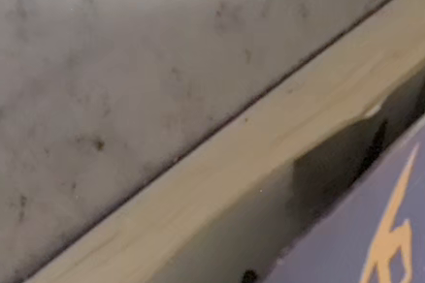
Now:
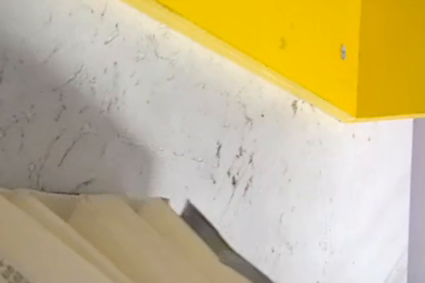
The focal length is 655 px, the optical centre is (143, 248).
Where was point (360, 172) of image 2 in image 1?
out of view
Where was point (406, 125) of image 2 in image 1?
out of view
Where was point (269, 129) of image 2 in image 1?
out of view
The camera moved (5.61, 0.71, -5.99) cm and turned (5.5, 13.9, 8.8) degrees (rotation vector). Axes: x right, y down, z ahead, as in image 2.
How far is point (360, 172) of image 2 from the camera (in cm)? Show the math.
Match in image 1: out of view, so can't triangulate
Depth ≈ 49.9 cm
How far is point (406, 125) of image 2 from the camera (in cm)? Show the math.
Match in image 1: out of view, so can't triangulate
Depth ≈ 59.0 cm
